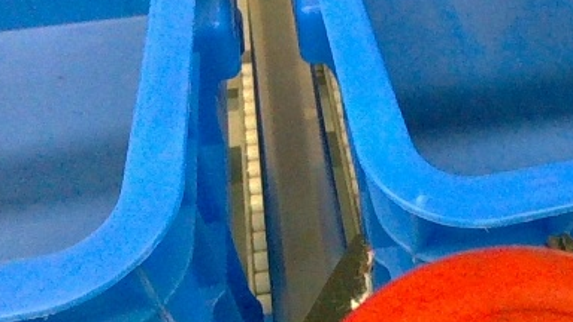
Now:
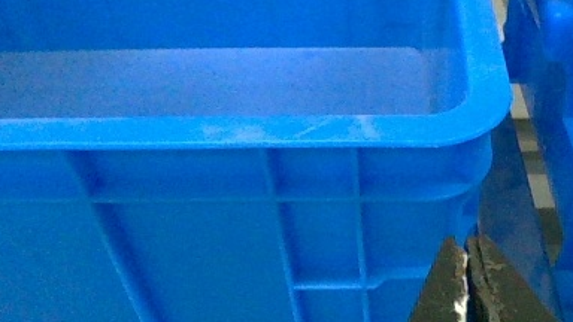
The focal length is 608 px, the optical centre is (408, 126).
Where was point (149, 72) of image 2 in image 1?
out of view
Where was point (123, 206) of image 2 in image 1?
out of view
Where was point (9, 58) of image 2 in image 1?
out of view
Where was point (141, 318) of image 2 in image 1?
out of view
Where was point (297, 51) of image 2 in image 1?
[65, 28]
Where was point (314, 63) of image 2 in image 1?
[86, 42]
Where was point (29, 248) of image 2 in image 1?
out of view
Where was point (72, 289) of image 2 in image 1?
out of view
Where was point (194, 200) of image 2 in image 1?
out of view
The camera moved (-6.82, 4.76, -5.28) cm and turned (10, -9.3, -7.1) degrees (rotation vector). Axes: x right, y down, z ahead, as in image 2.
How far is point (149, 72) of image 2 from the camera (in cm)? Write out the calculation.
Same point in image 1: out of view, so can't triangulate
Depth by eye ≈ 49.3 cm
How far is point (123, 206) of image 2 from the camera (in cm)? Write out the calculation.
Same point in image 1: out of view, so can't triangulate
Depth by eye ≈ 20.3 cm
